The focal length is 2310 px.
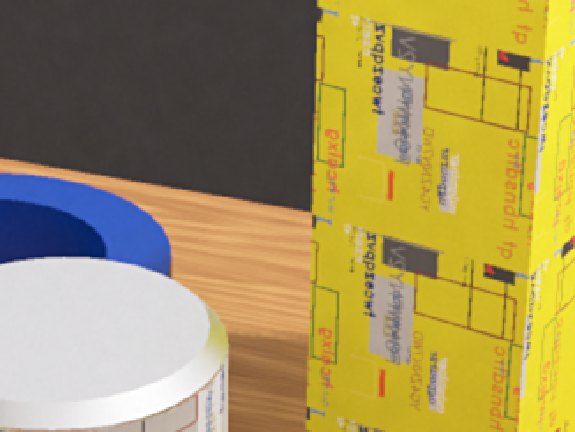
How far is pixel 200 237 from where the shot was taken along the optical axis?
79.8cm

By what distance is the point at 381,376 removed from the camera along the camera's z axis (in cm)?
62.8

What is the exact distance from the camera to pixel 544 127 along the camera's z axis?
1.885 feet

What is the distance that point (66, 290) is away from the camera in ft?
1.73

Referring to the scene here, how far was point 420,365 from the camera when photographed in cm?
61.9

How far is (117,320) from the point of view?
514mm

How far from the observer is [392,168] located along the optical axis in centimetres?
60.0

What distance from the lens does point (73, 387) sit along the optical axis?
488mm
